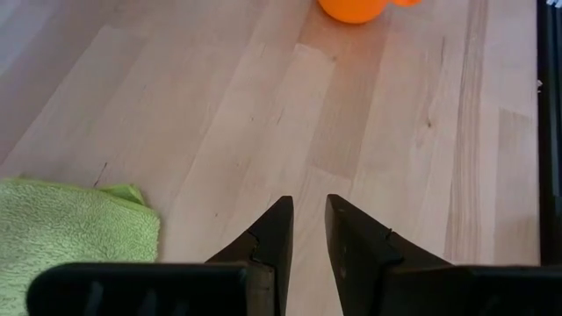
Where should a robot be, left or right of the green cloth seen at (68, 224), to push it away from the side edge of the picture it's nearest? left
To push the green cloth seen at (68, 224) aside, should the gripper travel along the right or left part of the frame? left
